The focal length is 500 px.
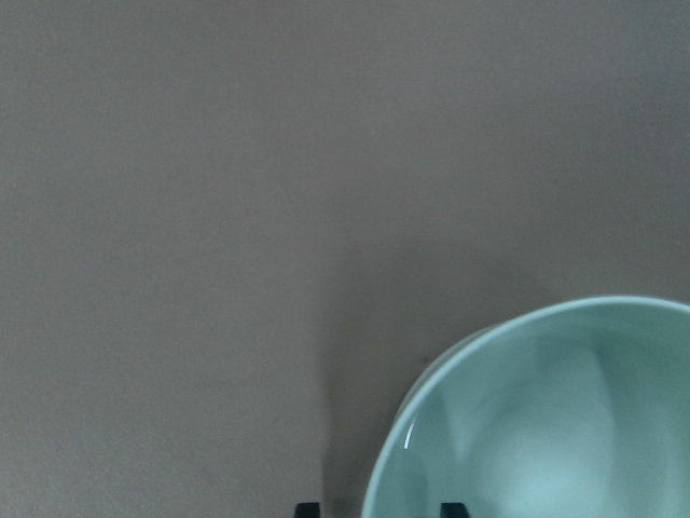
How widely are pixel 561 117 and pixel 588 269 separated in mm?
50

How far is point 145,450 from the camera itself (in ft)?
0.52

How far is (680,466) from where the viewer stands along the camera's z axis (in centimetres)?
15.5

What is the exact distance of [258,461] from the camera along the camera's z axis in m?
0.16

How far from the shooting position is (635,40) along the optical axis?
16.3cm

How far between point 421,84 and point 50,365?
0.15 m

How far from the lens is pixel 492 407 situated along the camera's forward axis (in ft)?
0.52

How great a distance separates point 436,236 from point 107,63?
117mm

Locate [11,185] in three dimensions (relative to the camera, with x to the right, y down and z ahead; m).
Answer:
(-0.104, -0.024, 0.156)

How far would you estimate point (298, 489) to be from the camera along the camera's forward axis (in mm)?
159

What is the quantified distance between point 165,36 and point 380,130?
0.242 ft

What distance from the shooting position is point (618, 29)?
0.535 feet

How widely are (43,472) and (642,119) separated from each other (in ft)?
0.73

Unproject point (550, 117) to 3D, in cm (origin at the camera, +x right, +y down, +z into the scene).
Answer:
(6.6, -4.7, 16.2)

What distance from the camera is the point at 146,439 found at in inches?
6.19

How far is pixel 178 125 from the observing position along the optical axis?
0.16m

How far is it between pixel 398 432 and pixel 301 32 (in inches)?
5.07

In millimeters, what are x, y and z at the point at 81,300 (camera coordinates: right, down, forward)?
(-83, 12, 157)
